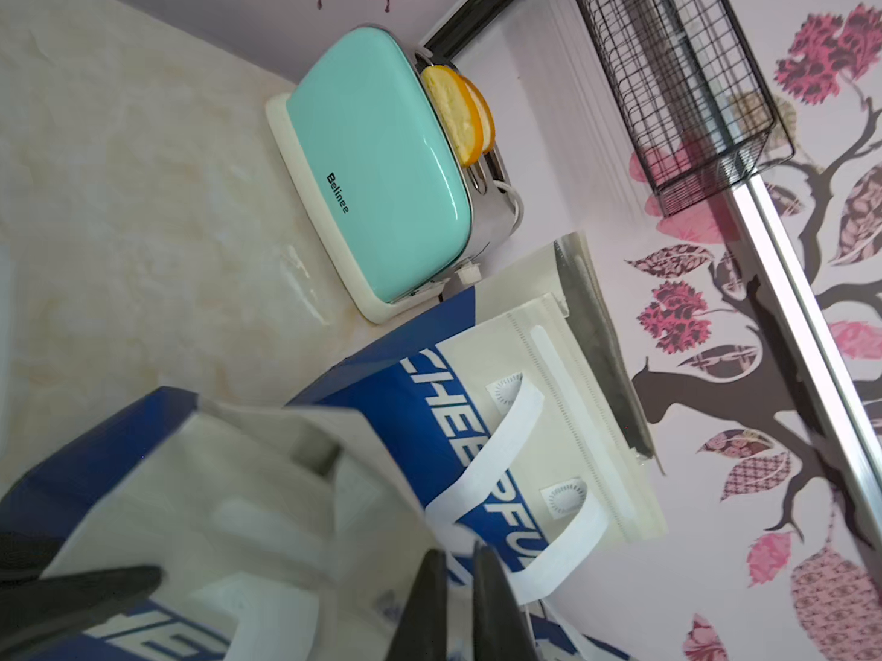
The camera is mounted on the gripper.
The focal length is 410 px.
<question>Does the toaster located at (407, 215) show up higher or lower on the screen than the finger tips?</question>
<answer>higher</answer>
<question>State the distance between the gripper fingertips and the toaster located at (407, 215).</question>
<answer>0.380 m</answer>
